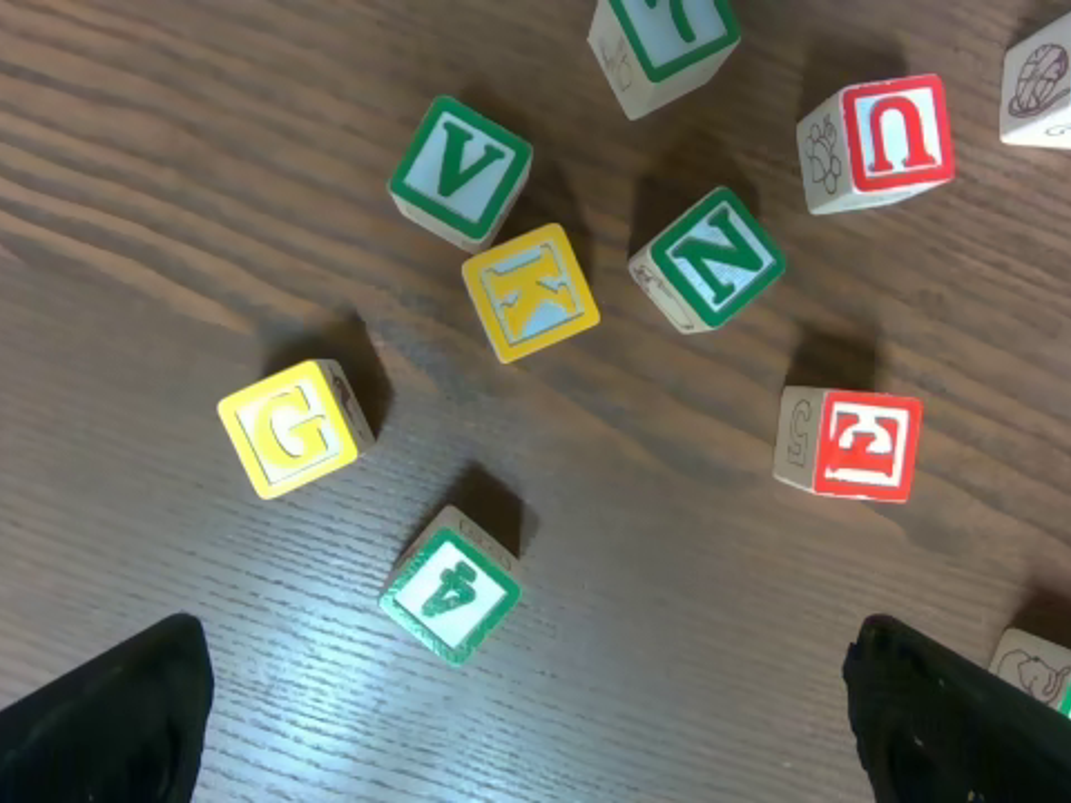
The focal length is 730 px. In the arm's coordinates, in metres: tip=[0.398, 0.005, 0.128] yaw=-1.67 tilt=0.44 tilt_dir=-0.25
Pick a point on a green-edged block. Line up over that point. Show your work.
Green-edged block: at (451, 598)
Where the gripper would land: (489, 500)
Error right in the picture: about -0.011 m
Error up in the picture: about -0.023 m
Picture right, in the arm's axes = (cos(yaw), sin(yaw)) = (cos(-1.67), sin(-1.67)) = (-0.099, -0.995)
Picture up, in the arm's axes = (-sin(yaw), cos(yaw)) = (0.995, -0.099)
Move = error right * picture right + error up * picture up = -0.011 * (-0.099, -0.995) + (-0.023) * (0.995, -0.099) = (-0.022, 0.013) m
Target = tip + move = (0.398, 0.005) + (-0.022, 0.013) = (0.376, 0.018) m
Length of the move = sqrt((-0.022)^2 + 0.013^2) = 0.026 m
Already lined up (within 0.02 m)? 0.026 >= 0.02, so no
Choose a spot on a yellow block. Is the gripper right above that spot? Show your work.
Yellow block: at (525, 279)
Where the gripper would land: (489, 500)
Error right in the picture: about 0.009 m
Error up in the picture: about 0.065 m
Picture right, in the arm's axes = (cos(yaw), sin(yaw)) = (cos(-1.67), sin(-1.67)) = (-0.099, -0.995)
Picture up, in the arm's axes = (-sin(yaw), cos(yaw)) = (0.995, -0.099)
Move = error right * picture right + error up * picture up = 0.009 * (-0.099, -0.995) + 0.065 * (0.995, -0.099) = (0.064, -0.015) m
Target = tip + move = (0.398, 0.005) + (0.064, -0.015) = (0.462, -0.010) m
Length of the move = sqrt(0.064^2 + (-0.015)^2) = 0.066 m
Lined up (within 0.02 m)? 0.066 >= 0.02, so no
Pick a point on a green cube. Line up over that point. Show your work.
Green cube: at (460, 177)
Where the gripper would land: (489, 500)
Error right in the picture: about -0.009 m
Error up in the picture: about 0.093 m
Picture right, in the arm's axes = (cos(yaw), sin(yaw)) = (cos(-1.67), sin(-1.67)) = (-0.099, -0.995)
Picture up, in the arm's axes = (-sin(yaw), cos(yaw)) = (0.995, -0.099)
Move = error right * picture right + error up * picture up = -0.009 * (-0.099, -0.995) + 0.093 * (0.995, -0.099) = (0.093, 0.000) m
Target = tip + move = (0.398, 0.005) + (0.093, 0.000) = (0.491, 0.005) m
Length of the move = sqrt(0.093^2 + 0.000^2) = 0.093 m
Already lined up (within 0.02 m)? 0.093 >= 0.02, so no
